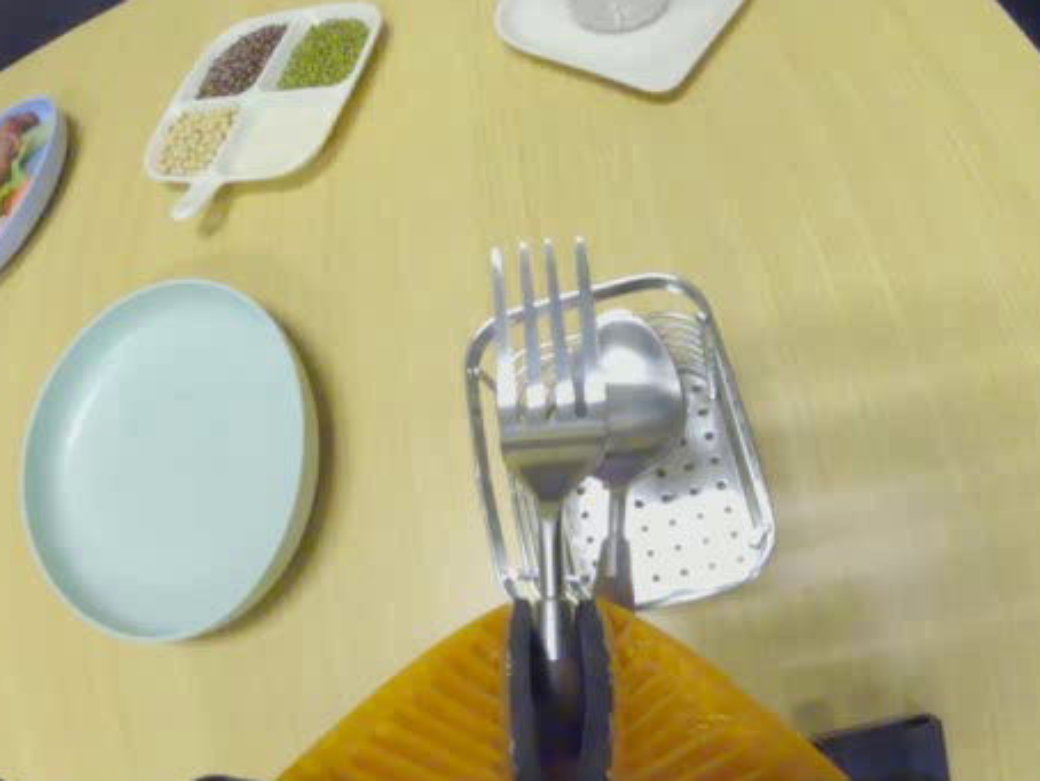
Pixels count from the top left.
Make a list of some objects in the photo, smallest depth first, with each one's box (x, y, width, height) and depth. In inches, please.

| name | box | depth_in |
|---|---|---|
| perforated metal tray | [465, 275, 309, 334] | 10.2 |
| light blue plate | [23, 279, 293, 362] | 12.8 |
| white divided tray | [142, 2, 243, 218] | 16.6 |

